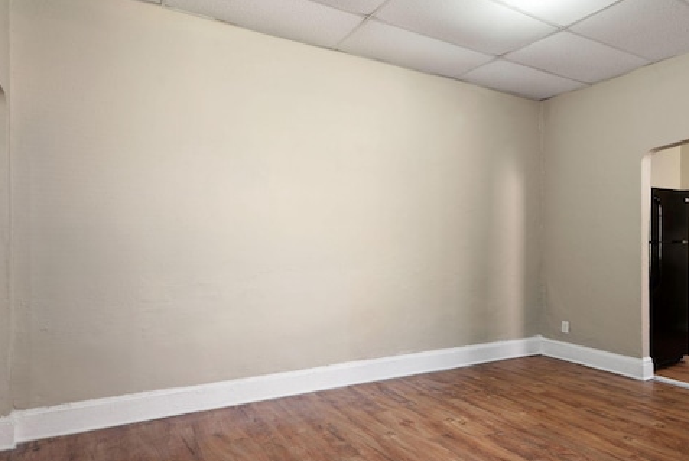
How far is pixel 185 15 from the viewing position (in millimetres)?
3392

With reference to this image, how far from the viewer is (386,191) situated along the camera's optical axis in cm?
408

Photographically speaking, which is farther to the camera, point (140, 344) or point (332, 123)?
point (332, 123)

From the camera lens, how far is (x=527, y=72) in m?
4.19

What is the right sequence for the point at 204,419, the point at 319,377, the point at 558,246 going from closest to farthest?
the point at 204,419 < the point at 319,377 < the point at 558,246

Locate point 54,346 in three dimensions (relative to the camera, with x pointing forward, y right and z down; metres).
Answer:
(2.94, -1.81, 0.74)

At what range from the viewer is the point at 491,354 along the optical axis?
14.7 feet

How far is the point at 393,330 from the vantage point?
160 inches

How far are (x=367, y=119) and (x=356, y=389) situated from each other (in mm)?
2343

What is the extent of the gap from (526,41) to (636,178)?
165 centimetres

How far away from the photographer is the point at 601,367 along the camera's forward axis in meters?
4.12

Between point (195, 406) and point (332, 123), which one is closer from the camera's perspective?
point (195, 406)

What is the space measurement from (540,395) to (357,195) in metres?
2.26

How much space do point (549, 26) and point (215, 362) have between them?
3524 millimetres

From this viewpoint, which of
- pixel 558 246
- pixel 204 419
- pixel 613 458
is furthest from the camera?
pixel 558 246

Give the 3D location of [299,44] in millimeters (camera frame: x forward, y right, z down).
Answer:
(3764, -344, -1494)

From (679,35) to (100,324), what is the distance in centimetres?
468

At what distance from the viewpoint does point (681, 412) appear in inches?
117

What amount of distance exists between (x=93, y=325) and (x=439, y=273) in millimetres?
2872

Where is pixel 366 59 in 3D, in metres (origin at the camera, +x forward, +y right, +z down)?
(4.04, 0.21, -1.49)

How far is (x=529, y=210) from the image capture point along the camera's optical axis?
4.83m

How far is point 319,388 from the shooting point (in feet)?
12.0

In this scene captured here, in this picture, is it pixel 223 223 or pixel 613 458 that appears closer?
pixel 613 458
